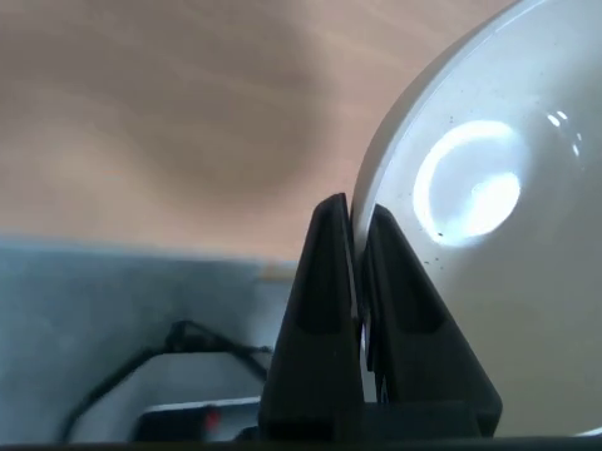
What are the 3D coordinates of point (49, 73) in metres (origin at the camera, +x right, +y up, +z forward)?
(-0.105, 0.064, 0.176)

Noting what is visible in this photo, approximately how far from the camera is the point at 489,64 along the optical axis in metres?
0.119

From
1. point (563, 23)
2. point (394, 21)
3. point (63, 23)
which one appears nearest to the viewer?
point (563, 23)

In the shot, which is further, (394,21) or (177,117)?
(394,21)

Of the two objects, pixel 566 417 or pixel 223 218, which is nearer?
pixel 566 417

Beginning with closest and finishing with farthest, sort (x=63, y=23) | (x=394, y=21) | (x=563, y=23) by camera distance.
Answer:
(x=563, y=23)
(x=63, y=23)
(x=394, y=21)

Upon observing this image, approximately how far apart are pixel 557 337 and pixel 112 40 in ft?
0.743

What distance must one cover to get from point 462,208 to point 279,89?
130mm

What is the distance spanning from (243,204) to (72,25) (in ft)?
0.356

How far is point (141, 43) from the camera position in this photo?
197 millimetres

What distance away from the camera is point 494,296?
15.5 cm

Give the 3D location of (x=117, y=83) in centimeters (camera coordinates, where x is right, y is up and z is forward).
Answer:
(-8.3, 6.5, 18.9)

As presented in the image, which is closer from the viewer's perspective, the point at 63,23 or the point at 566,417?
the point at 566,417

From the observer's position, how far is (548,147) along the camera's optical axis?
146 millimetres

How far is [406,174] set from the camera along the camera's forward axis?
140 millimetres

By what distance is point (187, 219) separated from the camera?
0.644 feet

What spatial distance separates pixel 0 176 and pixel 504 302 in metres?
0.202

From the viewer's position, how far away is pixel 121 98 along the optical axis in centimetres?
18.9

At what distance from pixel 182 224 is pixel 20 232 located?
0.062 m

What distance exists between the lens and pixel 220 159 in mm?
209

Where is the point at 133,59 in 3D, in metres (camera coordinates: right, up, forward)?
(-0.078, 0.078, 0.194)

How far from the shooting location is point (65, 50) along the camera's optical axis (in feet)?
0.592

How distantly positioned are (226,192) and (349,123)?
0.313ft
